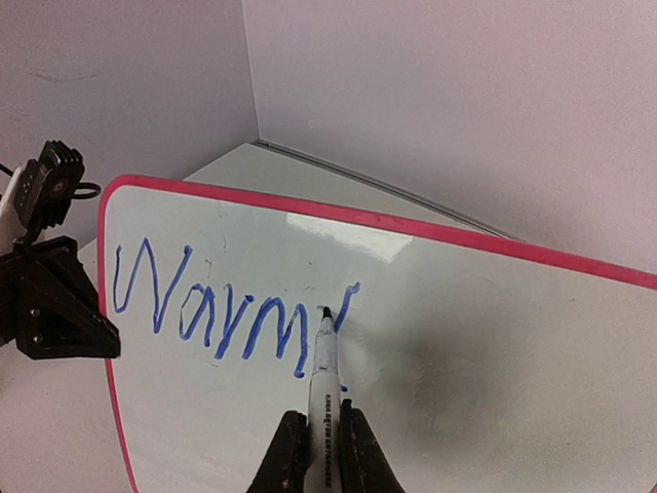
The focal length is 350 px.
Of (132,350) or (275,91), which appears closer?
(132,350)

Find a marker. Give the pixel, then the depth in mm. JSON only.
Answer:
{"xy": [323, 371], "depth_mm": 109}

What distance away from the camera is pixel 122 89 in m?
0.48

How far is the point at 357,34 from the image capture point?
19.06 inches

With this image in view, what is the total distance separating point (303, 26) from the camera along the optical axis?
533mm

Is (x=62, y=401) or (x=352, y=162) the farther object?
(x=352, y=162)

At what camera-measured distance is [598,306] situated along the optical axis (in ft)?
0.35

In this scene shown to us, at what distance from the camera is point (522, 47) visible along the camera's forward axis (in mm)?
344

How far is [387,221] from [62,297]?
19.3 centimetres

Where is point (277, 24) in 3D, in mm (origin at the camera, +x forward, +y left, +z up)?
(562, 80, 410)

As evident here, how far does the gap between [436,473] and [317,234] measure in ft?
0.42

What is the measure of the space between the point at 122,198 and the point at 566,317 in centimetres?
21.7

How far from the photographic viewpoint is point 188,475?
193 millimetres

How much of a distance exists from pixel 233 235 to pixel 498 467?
0.17 meters

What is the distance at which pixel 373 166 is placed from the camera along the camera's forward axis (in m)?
0.62

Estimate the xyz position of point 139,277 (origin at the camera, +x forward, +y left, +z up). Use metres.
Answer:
(0.173, 0.098, -0.017)

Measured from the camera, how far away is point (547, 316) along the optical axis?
0.380ft

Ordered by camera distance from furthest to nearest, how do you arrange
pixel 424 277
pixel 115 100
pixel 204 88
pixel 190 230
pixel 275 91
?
pixel 275 91 → pixel 204 88 → pixel 115 100 → pixel 190 230 → pixel 424 277
